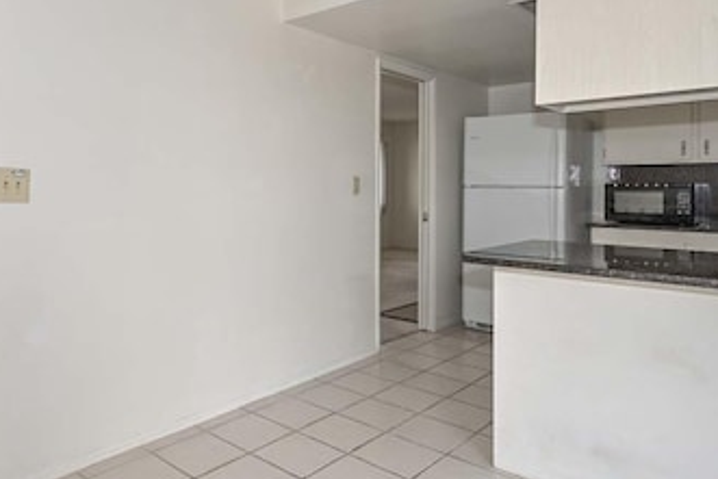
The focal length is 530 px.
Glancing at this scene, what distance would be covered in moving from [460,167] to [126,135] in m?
3.35

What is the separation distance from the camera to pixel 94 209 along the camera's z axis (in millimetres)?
2117

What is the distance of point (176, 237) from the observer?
2.51 metres

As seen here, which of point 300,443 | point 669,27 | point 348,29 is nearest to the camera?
point 669,27

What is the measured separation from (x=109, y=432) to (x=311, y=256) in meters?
1.55

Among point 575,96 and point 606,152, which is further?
point 606,152

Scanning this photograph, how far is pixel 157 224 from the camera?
2402 millimetres

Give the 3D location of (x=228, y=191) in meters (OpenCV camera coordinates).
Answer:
(-0.72, -0.27, 2.77)

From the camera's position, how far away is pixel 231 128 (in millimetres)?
2737

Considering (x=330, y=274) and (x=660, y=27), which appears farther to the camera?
(x=330, y=274)

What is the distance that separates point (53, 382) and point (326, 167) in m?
2.04

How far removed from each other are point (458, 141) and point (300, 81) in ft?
6.91

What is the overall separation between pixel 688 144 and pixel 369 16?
100 inches

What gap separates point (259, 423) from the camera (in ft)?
9.09

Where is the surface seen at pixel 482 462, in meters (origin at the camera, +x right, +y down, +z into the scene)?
(0.49, 0.95, 2.57)

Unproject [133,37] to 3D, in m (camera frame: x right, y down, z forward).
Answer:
(-1.04, -0.92, 2.18)

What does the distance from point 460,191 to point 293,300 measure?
2.28 metres

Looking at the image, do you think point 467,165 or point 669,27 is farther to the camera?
point 467,165

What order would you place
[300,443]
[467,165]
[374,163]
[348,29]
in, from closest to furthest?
[300,443] → [348,29] → [374,163] → [467,165]

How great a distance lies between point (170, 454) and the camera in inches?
94.1

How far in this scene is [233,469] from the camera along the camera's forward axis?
2.32 m

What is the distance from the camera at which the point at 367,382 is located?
3451 millimetres

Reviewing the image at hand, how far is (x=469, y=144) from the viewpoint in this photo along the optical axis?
465 cm
